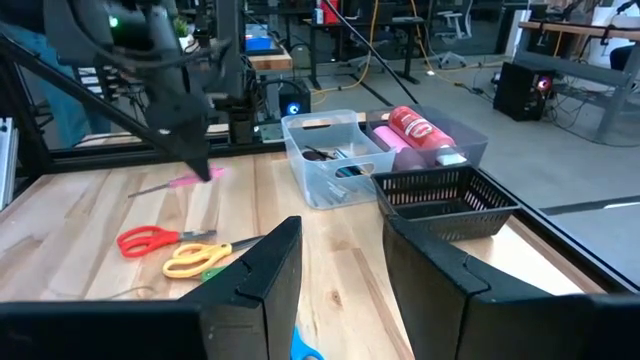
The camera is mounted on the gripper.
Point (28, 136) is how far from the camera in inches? approx. 21.4 inches
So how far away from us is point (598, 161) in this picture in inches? approx. 98.1 inches
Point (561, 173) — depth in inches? approx. 91.6 inches
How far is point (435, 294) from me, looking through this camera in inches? approx. 2.9 inches
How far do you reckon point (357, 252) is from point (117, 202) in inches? approx. 14.8 inches
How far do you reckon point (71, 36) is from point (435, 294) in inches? approx. 13.9 inches
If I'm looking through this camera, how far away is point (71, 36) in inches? approx. 11.1 inches
